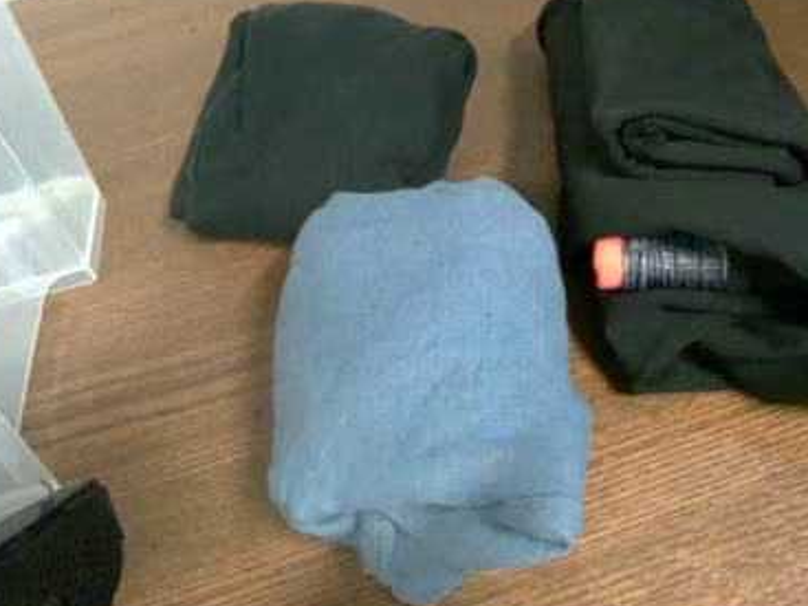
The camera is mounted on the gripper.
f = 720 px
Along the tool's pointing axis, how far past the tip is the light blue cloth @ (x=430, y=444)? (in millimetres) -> 75 mm.
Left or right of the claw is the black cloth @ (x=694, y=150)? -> Right.
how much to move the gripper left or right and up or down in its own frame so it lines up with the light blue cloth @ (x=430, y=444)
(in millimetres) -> 7 mm left / 48 mm down.
